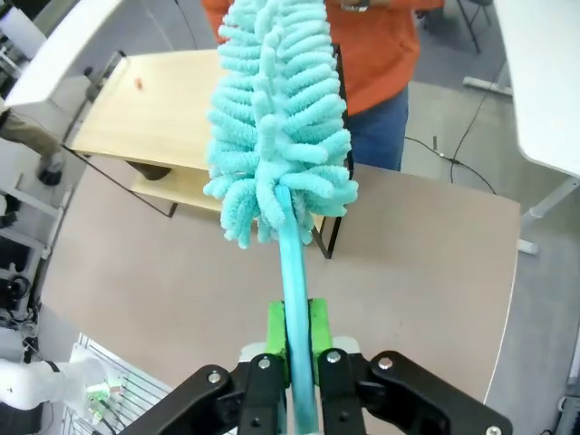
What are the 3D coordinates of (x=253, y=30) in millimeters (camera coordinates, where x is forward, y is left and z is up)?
(144, 15, 98)

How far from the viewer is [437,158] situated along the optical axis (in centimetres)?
147.6

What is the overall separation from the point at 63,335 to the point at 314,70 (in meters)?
2.268

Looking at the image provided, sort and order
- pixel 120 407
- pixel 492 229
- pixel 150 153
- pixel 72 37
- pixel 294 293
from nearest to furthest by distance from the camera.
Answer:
pixel 294 293
pixel 150 153
pixel 492 229
pixel 120 407
pixel 72 37

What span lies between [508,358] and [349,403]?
1546 millimetres

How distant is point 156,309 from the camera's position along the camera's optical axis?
70.4 centimetres

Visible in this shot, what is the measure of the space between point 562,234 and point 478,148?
0.627 m

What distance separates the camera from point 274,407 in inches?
3.44

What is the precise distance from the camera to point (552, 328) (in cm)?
110.6

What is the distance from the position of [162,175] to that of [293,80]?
1.591 ft

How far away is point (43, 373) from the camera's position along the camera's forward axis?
550mm

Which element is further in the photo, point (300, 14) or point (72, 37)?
point (72, 37)

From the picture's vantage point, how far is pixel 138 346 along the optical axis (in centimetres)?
68.7

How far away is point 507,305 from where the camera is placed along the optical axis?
0.506 m

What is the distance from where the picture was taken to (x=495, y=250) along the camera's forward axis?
0.546 metres

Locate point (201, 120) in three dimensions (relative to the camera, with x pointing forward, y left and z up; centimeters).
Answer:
(39.0, 10.3, 13.4)

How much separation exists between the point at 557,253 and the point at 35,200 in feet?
9.742

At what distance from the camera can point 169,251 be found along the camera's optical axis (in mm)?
740

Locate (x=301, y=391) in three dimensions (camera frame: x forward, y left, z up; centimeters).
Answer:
(12.2, -0.7, -6.6)

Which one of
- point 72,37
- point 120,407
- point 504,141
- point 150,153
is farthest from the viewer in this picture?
point 504,141

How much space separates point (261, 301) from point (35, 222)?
7.012 feet

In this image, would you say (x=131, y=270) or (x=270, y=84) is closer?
(x=270, y=84)

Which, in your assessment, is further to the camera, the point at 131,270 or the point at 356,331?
the point at 131,270
